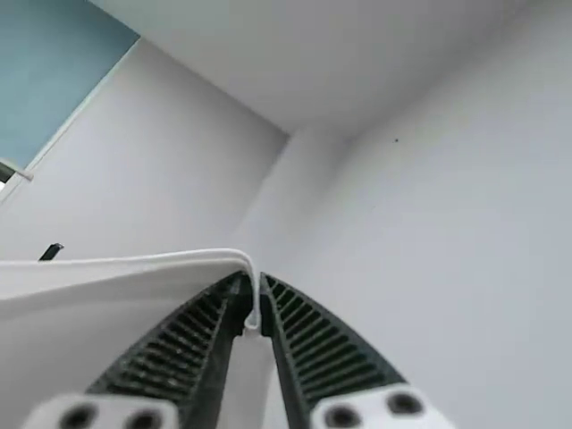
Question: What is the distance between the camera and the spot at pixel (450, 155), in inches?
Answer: 44.7 in.

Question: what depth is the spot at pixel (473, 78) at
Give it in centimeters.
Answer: 130.9 cm.

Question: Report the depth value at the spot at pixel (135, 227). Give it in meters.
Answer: 1.948 m.

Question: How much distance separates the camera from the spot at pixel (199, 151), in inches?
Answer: 84.2 in.

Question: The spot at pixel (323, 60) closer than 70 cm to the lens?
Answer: No.

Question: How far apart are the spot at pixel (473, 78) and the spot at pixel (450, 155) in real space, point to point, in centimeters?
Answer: 35.3 cm.

